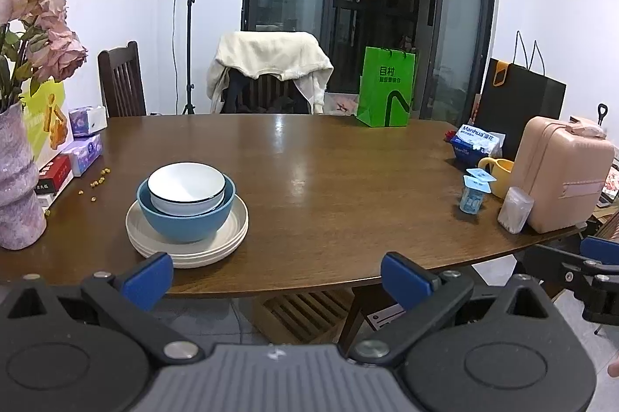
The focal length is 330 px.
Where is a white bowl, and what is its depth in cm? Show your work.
Location: (186, 189)
Edges: (149, 189), (223, 189)
Span in pixels = 223 - 149 = 74 px
Real span ≈ 10.8 cm
Distance = focal length × real span / span in pixels = 330 × 10.8 / 74 = 48.2 cm
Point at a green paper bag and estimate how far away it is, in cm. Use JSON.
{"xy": [388, 69], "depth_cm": 102.1}
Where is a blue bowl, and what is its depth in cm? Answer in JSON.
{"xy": [178, 229], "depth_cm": 43.1}
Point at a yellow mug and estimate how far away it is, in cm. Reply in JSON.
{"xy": [502, 168], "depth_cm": 67.8}
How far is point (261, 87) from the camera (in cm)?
180.5
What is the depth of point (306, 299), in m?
1.192
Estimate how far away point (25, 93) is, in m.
0.475
